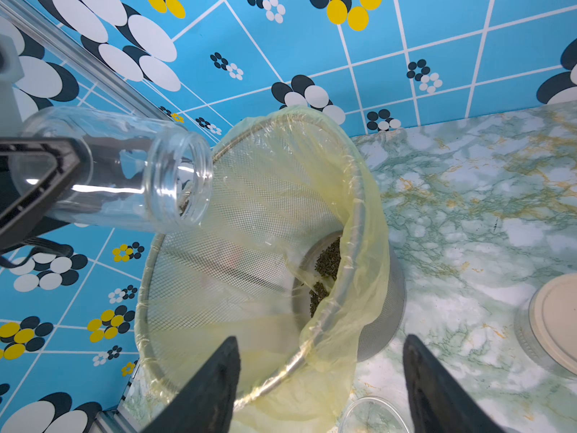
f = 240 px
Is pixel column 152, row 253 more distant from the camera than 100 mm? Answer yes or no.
yes

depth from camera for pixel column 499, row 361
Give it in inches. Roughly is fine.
11 in

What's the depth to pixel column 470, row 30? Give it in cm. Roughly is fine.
32 cm

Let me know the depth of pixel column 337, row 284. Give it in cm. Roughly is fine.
15 cm

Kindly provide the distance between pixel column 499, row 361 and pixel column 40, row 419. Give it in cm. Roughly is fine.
93 cm

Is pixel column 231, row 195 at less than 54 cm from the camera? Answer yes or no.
yes

